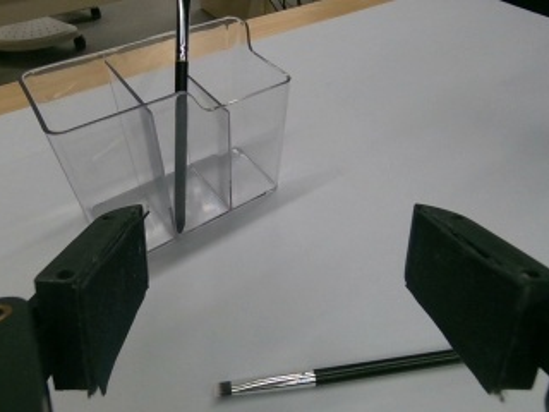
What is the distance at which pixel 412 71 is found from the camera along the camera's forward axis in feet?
1.306

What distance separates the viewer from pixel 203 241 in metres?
0.235

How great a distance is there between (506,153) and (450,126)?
4.8 centimetres

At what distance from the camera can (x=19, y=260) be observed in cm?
21.5

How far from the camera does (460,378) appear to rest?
0.630 feet

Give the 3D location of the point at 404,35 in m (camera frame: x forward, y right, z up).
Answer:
(0.456, 0.152, 0.203)

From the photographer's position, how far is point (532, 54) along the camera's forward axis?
1.435ft

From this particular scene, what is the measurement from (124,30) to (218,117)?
1.945 m

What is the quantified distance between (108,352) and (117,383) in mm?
125

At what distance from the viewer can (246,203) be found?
0.259m

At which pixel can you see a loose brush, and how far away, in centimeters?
(342, 375), 18.4 centimeters

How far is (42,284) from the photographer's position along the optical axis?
0.199 feet

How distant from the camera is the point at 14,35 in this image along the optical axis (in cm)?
144.9

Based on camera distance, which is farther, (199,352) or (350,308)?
(350,308)

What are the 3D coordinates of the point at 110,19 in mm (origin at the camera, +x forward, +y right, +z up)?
(1861, -857, 974)

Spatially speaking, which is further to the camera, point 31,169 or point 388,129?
point 388,129

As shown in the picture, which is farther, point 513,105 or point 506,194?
point 513,105

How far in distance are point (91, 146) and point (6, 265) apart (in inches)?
4.71
